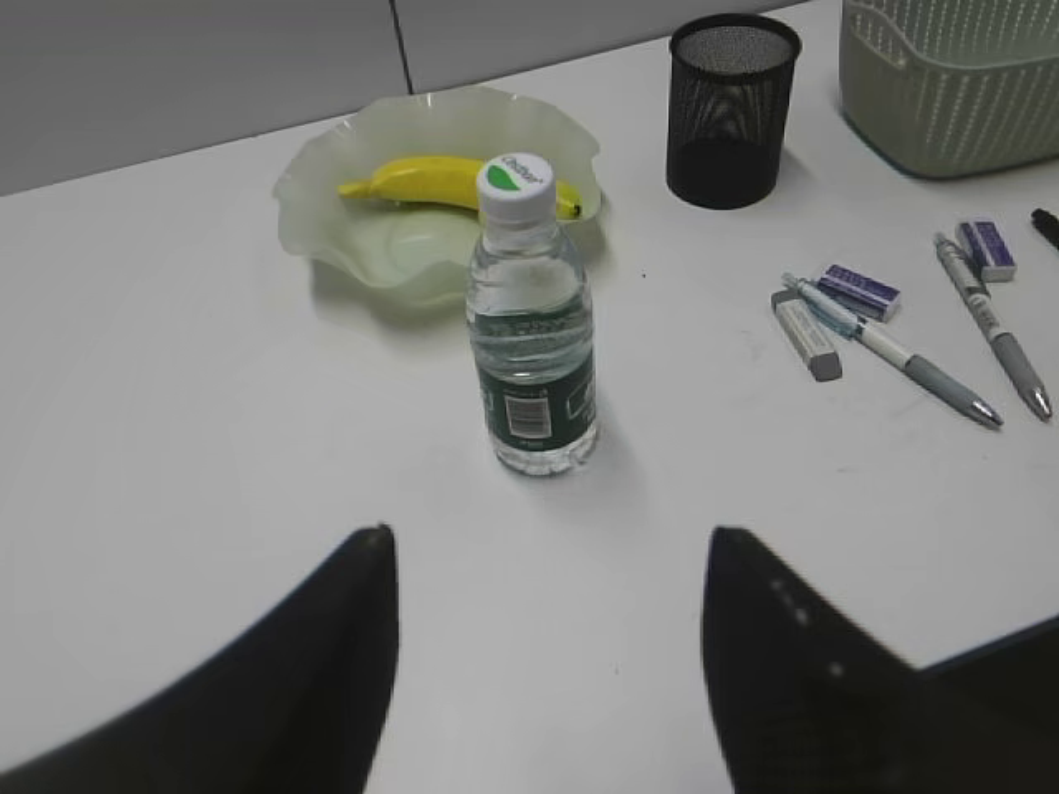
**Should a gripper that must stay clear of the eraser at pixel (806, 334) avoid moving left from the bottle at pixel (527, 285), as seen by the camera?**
no

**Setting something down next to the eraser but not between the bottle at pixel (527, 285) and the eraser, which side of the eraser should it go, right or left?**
right

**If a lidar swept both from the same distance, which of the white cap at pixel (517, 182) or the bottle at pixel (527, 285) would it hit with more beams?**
the bottle

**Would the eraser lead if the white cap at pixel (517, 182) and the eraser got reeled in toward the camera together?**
no

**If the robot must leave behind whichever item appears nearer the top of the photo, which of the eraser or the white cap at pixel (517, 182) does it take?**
the eraser

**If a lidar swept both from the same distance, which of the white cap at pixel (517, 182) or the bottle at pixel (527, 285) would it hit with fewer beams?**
the white cap

